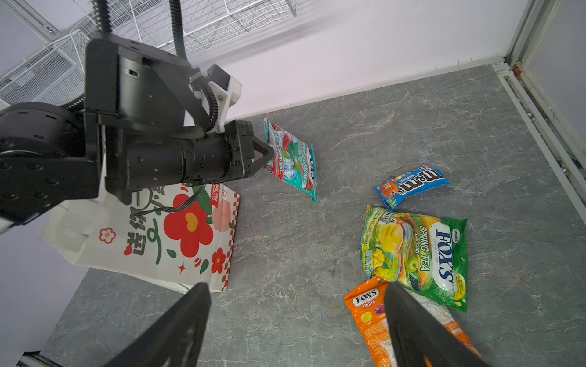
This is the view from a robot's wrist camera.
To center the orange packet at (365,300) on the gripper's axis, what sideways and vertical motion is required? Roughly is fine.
right by 11 centimeters and down by 22 centimeters

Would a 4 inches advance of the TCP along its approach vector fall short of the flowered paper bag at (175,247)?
yep

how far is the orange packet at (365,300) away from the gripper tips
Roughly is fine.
28 centimeters

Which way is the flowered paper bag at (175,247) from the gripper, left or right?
left

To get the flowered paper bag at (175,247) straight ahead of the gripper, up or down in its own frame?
down

